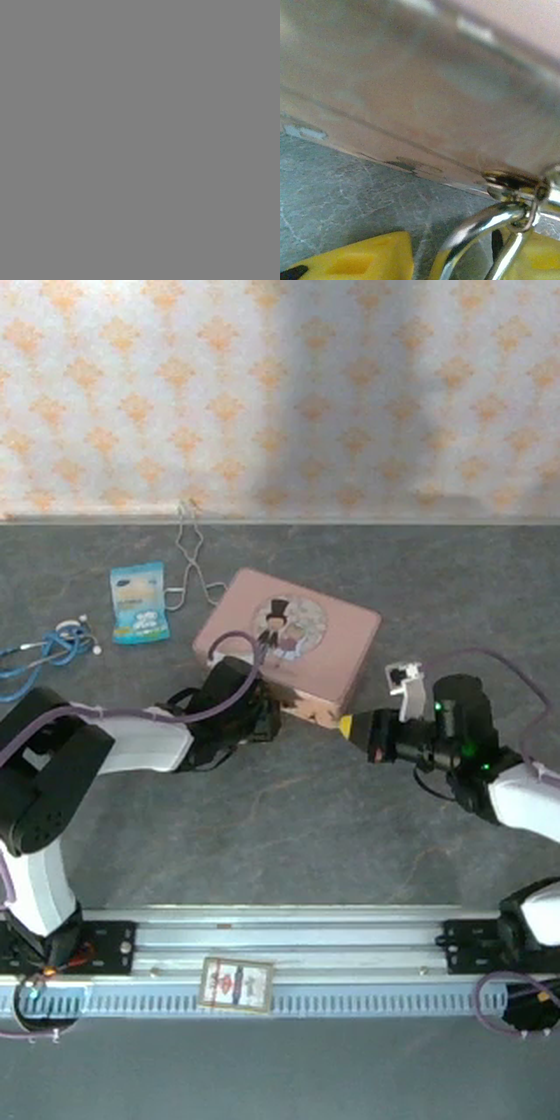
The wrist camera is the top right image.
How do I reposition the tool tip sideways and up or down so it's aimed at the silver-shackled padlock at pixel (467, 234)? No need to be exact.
In its own frame, the gripper should go toward the silver-shackled padlock at pixel (467, 234) by 4 millimeters to the right and 22 millimeters up.
